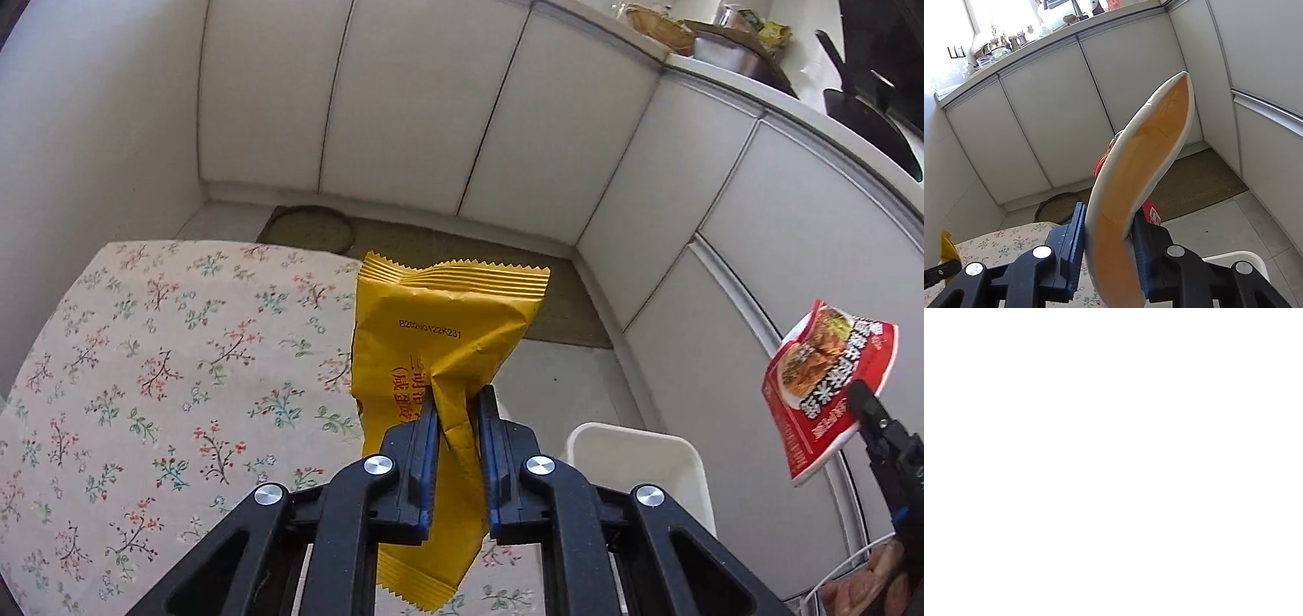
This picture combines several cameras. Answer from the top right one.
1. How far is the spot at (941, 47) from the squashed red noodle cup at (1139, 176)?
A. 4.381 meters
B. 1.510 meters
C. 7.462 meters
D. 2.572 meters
B
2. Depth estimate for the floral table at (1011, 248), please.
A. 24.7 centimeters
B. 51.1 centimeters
B
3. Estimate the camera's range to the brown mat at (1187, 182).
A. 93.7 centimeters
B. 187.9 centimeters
A
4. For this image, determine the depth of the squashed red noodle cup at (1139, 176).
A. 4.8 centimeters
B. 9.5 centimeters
B
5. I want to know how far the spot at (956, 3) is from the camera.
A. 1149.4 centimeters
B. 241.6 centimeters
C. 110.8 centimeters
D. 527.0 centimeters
C
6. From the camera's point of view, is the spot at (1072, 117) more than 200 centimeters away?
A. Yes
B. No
B
